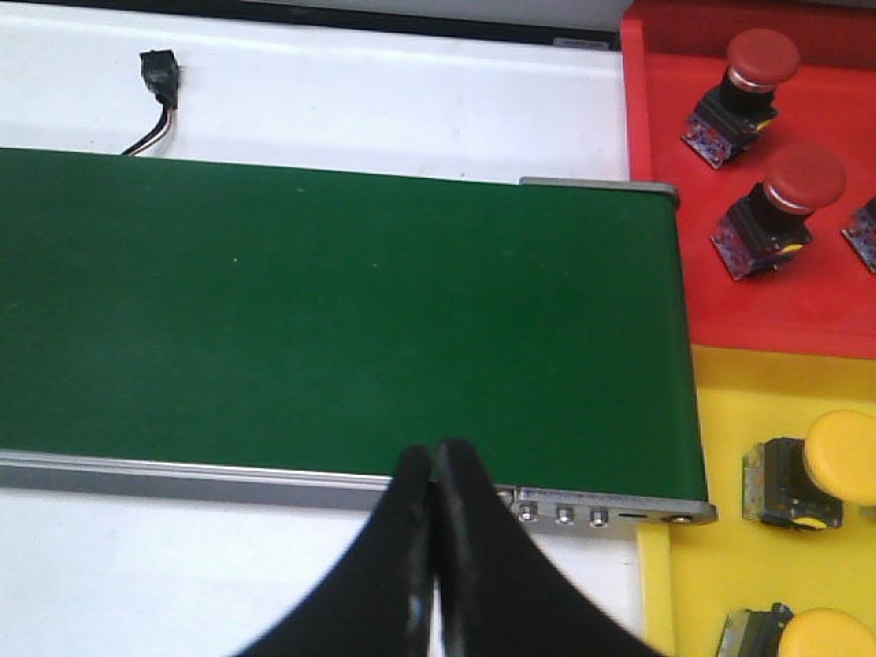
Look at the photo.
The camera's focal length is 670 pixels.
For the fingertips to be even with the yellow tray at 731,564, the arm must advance 16 centimetres.
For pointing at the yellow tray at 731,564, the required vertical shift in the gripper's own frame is down.
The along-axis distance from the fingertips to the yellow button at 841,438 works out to 14 centimetres.
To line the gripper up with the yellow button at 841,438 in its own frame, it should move 16 centimetres right and 7 centimetres down.
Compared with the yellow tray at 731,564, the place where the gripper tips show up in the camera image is higher.
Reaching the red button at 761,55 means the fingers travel 17 centimetres right, 7 centimetres up and 29 centimetres forward.
